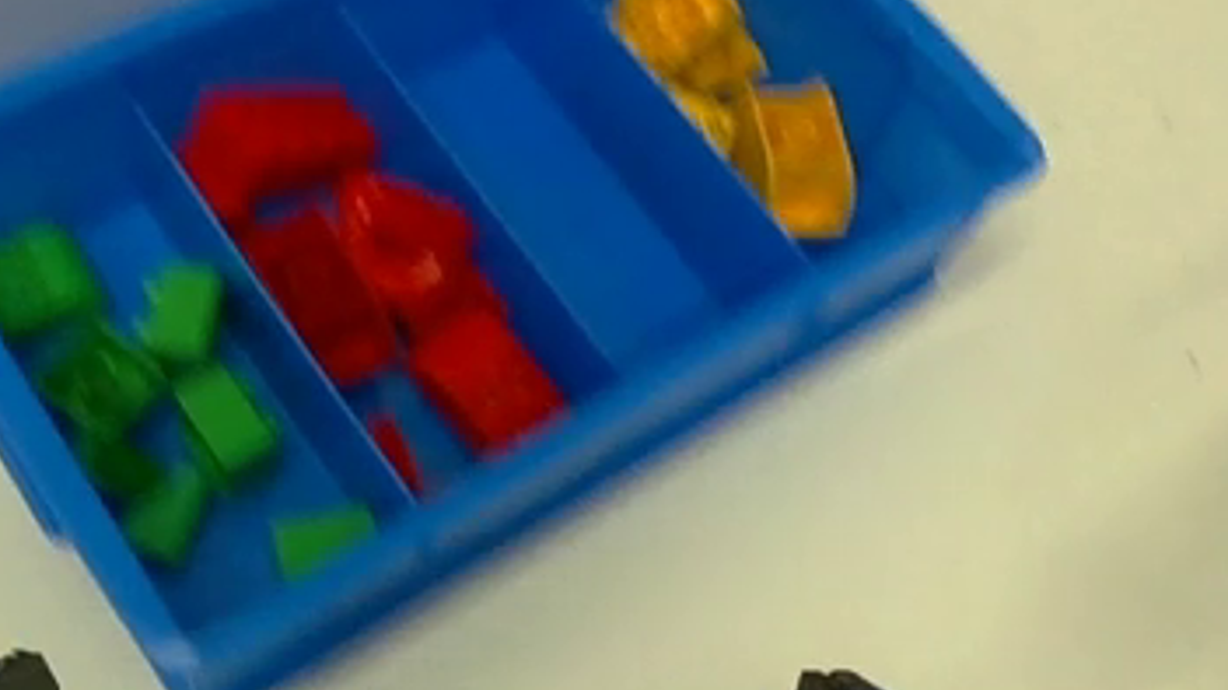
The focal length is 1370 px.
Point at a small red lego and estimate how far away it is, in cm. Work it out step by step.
Location: (474, 369)
Edges: (444, 412), (523, 348)
Size in the image = sqrt((523 - 444)^2 + (412 - 348)^2) = 102 px
Real size ≈ 3.5 cm
Depth = focal length * real size / size in the image = 1370 * 3.5 / 102 = 47.0 cm
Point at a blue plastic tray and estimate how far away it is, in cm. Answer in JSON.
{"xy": [645, 274], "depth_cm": 52.6}
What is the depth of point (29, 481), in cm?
38.2
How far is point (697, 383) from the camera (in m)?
0.431
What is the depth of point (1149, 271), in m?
0.567
